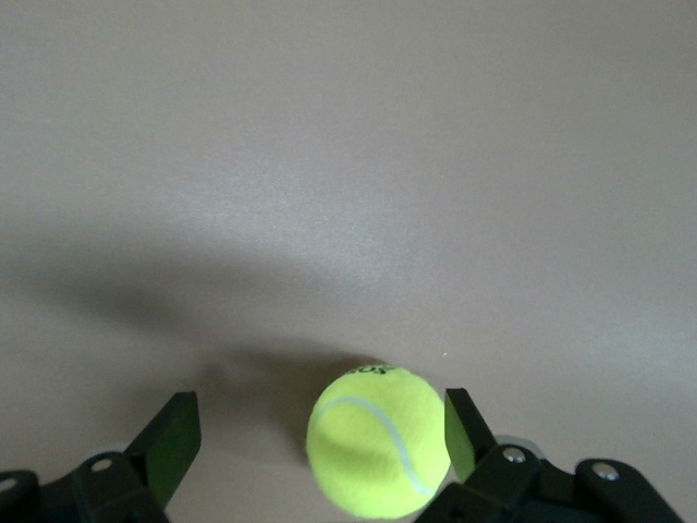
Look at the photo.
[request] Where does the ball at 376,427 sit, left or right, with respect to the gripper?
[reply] right
